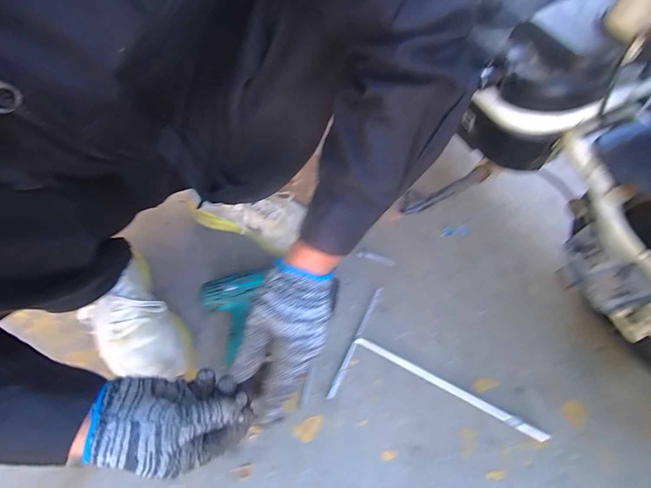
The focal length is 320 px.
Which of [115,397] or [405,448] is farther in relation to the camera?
[405,448]

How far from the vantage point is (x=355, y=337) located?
51.2 centimetres

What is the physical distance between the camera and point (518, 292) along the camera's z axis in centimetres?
57.3

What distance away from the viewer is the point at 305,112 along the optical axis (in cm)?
37.2

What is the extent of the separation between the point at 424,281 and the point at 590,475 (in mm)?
335

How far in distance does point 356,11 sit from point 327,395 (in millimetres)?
456

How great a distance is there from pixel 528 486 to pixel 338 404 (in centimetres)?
26.7

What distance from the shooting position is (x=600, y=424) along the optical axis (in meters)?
0.452

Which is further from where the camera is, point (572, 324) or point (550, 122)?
point (572, 324)

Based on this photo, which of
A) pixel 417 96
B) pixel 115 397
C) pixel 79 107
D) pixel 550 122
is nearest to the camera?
pixel 79 107

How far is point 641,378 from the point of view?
0.478 metres

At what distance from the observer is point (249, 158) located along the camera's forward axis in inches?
16.41

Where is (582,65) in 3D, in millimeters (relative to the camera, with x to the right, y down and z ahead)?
(298, -208, 368)

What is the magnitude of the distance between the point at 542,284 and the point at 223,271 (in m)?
0.595

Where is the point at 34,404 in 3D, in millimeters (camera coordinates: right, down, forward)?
(-237, 131, 259)

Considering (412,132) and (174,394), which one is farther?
(174,394)

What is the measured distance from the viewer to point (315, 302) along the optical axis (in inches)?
12.33

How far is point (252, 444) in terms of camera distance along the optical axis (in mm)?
432

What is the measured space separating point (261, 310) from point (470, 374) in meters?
0.365

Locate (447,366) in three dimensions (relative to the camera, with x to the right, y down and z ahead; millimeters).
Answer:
(190, 191, 496)

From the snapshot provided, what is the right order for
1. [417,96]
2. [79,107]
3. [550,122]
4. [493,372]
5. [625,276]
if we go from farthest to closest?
[493,372] → [550,122] → [625,276] → [417,96] → [79,107]

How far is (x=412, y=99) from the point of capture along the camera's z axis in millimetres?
248

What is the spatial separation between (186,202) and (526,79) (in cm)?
60.9
